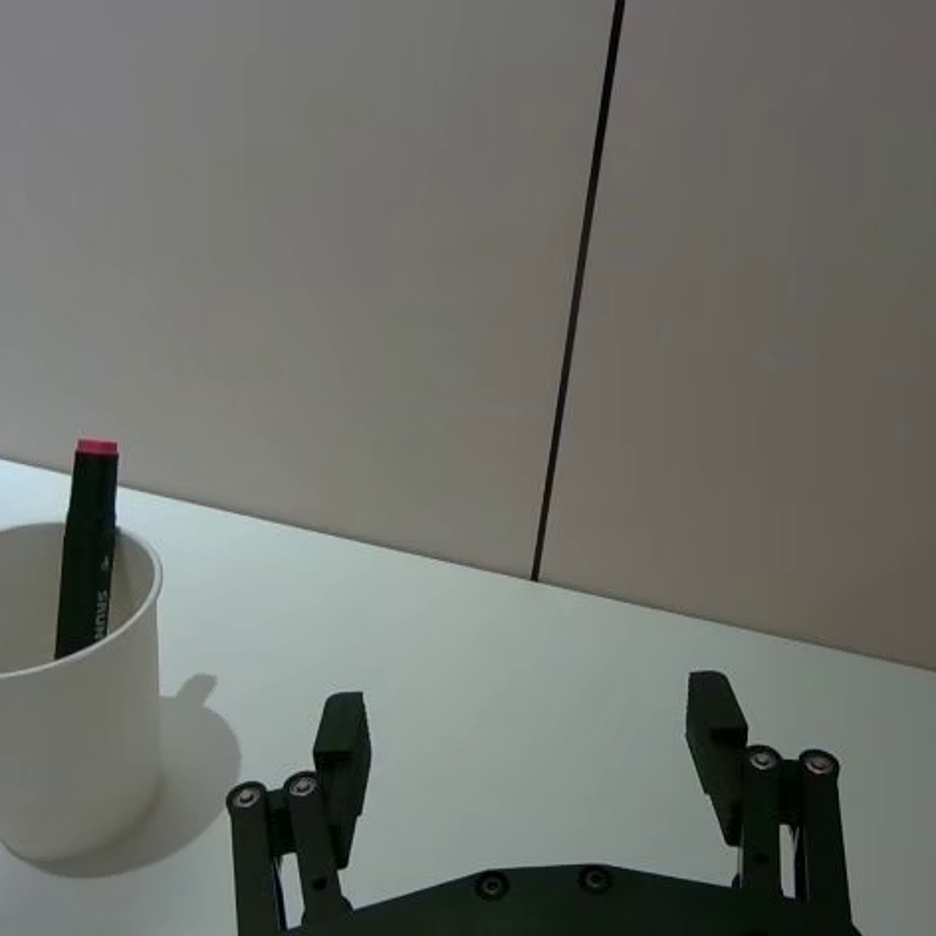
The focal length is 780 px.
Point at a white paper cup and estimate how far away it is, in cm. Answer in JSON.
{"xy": [52, 742], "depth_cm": 26.7}
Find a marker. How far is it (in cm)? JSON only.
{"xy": [92, 500], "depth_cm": 30.3}
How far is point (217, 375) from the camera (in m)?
0.487
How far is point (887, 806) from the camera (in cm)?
39.0
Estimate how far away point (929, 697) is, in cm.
45.3
